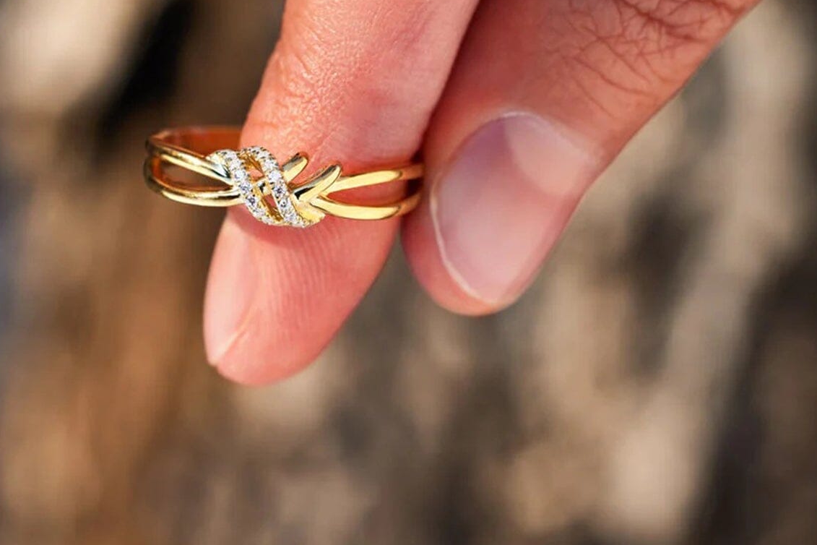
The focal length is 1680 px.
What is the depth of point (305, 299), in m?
0.132
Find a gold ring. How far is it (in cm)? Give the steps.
Pixel: (266, 179)
Edge pixels: (147, 160), (416, 203)
Apparent size = sqrt((416 - 147)**2 + (203 - 160)**2) = 272 px
Real size ~ 2.0 cm
Distance from the camera = focal length * real size / apparent size = 1680 * 2.0 / 272 = 12.4 cm
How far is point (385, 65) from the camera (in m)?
0.121
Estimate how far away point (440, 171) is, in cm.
12.7
